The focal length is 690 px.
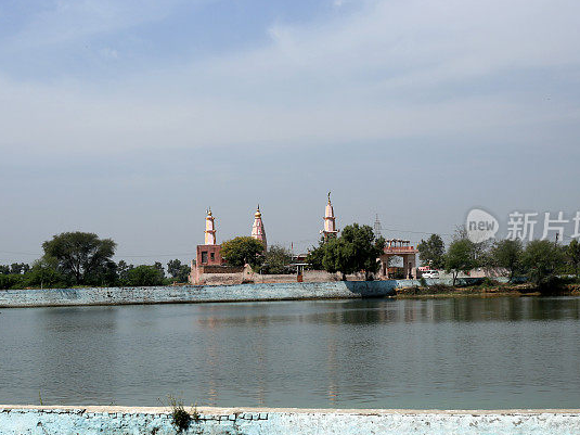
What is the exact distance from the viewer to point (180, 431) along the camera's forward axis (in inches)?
417

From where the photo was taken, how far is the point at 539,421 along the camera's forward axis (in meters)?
9.80

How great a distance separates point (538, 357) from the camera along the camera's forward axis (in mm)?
22428

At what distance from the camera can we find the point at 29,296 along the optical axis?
227 feet

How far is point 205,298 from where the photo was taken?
71.1 meters

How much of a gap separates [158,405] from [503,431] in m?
8.18

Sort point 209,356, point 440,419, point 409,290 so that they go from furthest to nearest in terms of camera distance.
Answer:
point 409,290 → point 209,356 → point 440,419

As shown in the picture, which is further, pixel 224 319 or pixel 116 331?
pixel 224 319

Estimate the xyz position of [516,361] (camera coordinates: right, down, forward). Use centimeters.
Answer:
(704, 449, 2158)

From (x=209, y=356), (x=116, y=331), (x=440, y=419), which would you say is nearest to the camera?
(x=440, y=419)

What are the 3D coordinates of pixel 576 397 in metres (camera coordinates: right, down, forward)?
(6.37, 4.01, 15.48)

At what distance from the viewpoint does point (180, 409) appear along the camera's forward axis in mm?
10581

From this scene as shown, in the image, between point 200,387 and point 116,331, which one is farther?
point 116,331

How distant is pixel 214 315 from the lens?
51.4m

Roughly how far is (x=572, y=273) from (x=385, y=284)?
23830 mm

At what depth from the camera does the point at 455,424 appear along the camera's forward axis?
32.7 feet

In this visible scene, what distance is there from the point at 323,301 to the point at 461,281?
16444mm

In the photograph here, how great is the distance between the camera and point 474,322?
37.9 m

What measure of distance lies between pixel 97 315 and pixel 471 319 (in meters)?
30.2

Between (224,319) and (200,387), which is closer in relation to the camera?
(200,387)

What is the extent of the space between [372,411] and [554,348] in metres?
16.5

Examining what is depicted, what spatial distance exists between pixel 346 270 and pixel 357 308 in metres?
16.5

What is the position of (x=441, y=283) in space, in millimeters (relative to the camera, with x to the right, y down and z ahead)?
(16350, 7158, 74774)
